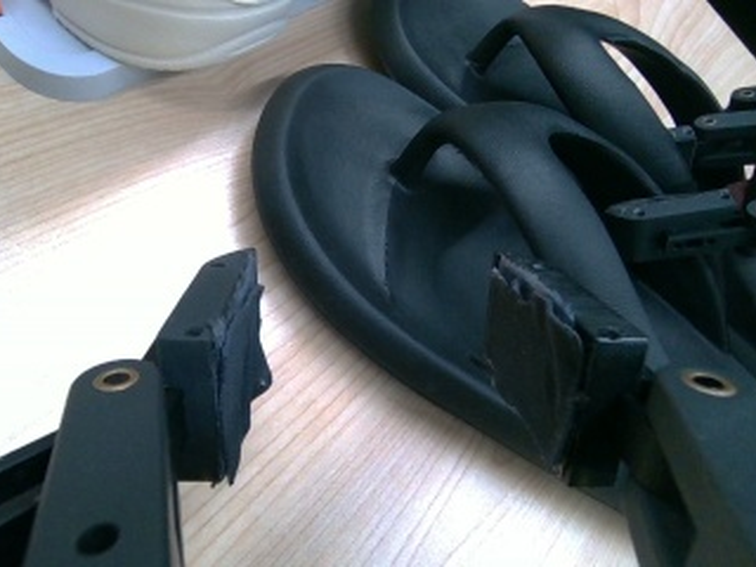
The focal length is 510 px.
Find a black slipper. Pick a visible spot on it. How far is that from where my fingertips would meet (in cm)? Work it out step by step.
Where the fingertips would meet: pixel (369, 292), depth ≈ 11.2 cm
Black slipper: pixel (390, 220), depth ≈ 19.0 cm
Forward = object depth - fingertip depth = 19.0 - 11.2 = 7.8 cm
Right of the fingertips ≈ 1.5 cm
Down from the fingertips ≈ -2.5 cm
Straight-line distance = √(forward² + right² + down²) = √(7.8² + 1.5² + (-2.5)²) = 8.3 cm
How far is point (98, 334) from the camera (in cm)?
14.9
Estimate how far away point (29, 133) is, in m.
0.16
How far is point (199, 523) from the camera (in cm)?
14.2
